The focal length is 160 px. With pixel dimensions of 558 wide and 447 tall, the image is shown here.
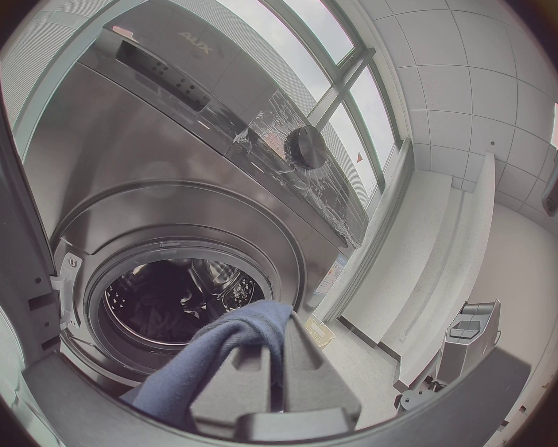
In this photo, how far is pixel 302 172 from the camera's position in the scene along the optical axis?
0.687 feet

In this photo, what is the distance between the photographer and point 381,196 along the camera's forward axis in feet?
6.397

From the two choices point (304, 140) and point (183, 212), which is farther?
point (304, 140)

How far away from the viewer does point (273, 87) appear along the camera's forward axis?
0.526 feet

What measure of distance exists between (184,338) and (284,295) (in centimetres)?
29.5

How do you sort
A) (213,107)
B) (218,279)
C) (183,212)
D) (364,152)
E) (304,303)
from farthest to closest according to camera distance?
(364,152) → (218,279) → (304,303) → (183,212) → (213,107)

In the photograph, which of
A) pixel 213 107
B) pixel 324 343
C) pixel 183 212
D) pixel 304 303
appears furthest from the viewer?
pixel 324 343

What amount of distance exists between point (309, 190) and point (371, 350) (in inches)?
95.08

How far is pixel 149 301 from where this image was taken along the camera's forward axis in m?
0.328

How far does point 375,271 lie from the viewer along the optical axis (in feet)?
6.777

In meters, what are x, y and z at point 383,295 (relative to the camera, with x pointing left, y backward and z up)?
(-1.464, -1.869, -0.988)

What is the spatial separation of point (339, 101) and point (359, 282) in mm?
2156

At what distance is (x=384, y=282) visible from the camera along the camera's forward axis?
75.96 inches

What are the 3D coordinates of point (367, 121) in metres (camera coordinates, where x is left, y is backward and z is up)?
(-1.002, -1.475, 1.146)

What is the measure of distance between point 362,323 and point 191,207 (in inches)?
101.20

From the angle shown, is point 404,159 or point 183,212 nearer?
point 183,212

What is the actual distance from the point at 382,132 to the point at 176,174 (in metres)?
2.496

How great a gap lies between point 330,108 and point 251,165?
122.7cm

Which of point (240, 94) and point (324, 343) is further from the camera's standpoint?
point (324, 343)

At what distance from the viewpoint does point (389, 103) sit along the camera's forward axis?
1.584 meters

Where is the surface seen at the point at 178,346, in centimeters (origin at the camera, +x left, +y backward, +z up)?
(23.3, -27.3, -28.9)

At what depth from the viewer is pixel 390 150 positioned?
2027 mm

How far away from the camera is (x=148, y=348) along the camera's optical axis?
216mm
